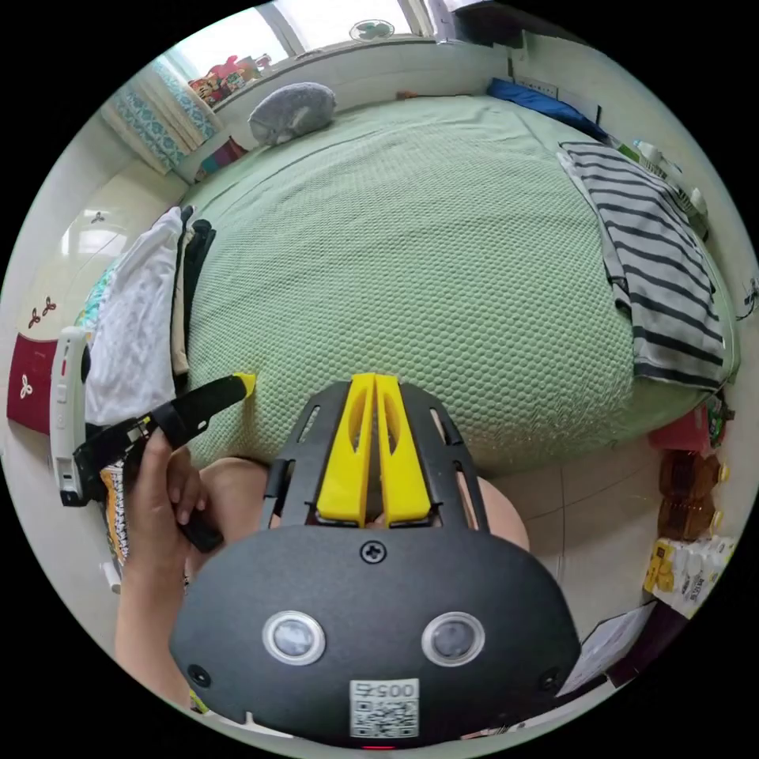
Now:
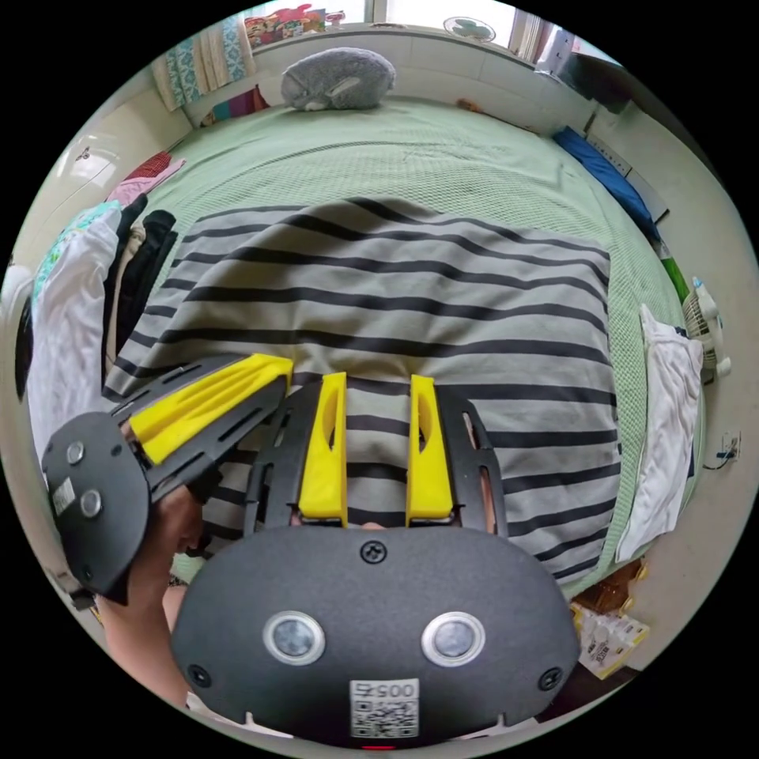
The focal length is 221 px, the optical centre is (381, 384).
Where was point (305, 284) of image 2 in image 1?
[298, 206]
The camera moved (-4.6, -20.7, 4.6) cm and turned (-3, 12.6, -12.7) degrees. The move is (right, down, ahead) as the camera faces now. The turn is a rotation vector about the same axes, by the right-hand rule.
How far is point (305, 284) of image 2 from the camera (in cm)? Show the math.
In image 1: (298, 206)
Lens distortion: too large to triangulate
Depth by eye ≈ 15.3 cm
